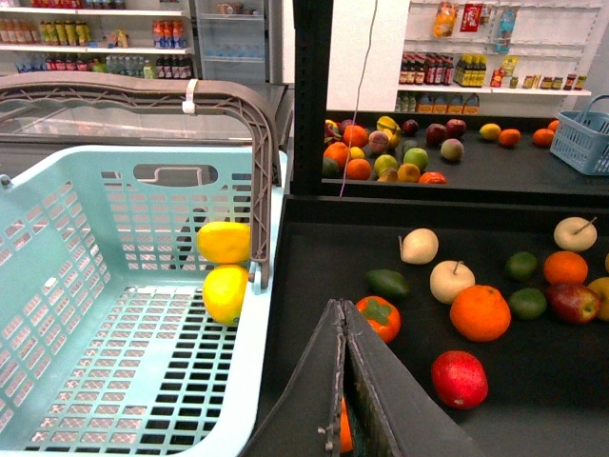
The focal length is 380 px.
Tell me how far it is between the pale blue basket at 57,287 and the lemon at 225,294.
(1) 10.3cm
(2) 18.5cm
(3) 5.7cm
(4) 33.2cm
2
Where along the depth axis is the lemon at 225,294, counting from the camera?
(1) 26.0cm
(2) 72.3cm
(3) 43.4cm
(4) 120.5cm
3
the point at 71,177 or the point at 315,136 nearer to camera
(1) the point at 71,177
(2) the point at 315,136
1
